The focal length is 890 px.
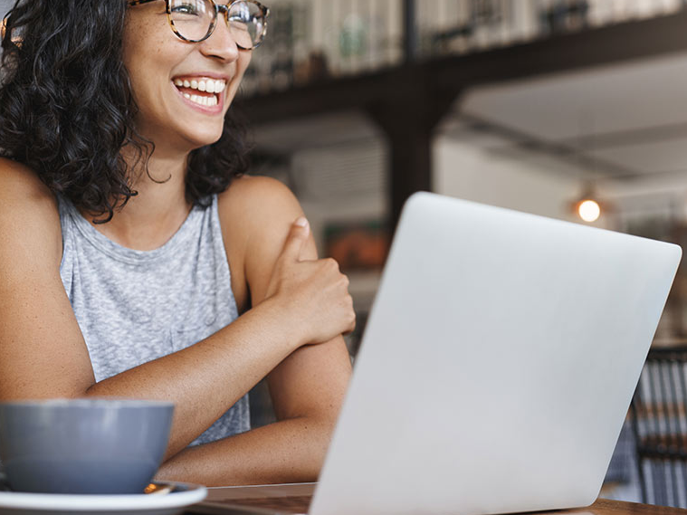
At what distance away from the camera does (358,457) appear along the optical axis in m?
0.51

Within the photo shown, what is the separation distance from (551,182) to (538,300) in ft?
28.2

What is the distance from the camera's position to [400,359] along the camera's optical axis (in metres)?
0.50

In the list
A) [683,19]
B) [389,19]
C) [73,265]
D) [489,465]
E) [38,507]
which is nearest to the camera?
[38,507]

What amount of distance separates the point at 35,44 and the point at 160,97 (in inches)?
6.8

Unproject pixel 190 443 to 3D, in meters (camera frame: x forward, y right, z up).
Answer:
(0.93, -0.16, -0.19)

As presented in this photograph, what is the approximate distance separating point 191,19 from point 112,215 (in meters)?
0.25

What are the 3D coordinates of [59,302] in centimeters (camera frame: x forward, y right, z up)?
(88, -28, -4)

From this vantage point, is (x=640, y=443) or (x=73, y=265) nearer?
(x=73, y=265)

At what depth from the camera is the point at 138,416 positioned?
0.48m

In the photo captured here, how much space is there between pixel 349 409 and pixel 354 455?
0.03 m

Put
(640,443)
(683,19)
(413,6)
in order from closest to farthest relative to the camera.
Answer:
(640,443), (683,19), (413,6)

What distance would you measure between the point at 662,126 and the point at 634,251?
6.76m

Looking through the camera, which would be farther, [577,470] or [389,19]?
[389,19]

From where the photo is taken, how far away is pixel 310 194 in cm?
809

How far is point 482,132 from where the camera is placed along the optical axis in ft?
24.0

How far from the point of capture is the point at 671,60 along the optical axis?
5.37 metres

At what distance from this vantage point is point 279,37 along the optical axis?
7215mm

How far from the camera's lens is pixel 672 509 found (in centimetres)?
68

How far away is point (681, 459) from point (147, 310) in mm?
835

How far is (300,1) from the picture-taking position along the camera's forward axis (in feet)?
25.0

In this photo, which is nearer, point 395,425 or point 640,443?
point 395,425

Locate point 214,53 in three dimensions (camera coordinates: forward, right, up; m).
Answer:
(1.05, -0.15, 0.24)
